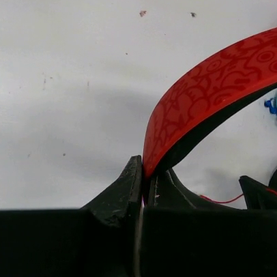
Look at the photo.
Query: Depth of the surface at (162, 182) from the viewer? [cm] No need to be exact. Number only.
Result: 11
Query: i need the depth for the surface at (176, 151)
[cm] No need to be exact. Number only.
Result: 11
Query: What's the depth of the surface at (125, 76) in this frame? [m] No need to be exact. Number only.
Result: 0.45
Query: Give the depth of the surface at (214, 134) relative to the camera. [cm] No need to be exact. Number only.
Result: 57
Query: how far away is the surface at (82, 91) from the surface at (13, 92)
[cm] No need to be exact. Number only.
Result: 9
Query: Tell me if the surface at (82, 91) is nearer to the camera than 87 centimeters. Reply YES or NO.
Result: YES.
